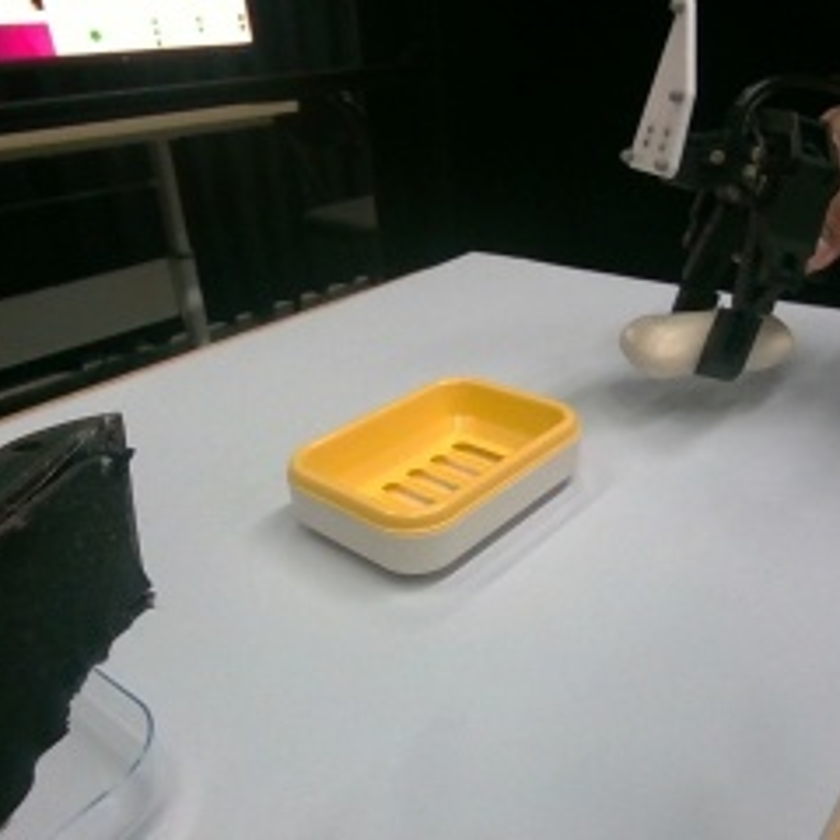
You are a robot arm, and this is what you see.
Find the true width of the yellow soap dish at [414, 481]. Roughly is fine.
Answer:
~0.13 meters.
I want to know how far the yellow soap dish at [414, 481] is from the camera. Roughly is fine.
Answer:
~0.38 meters.
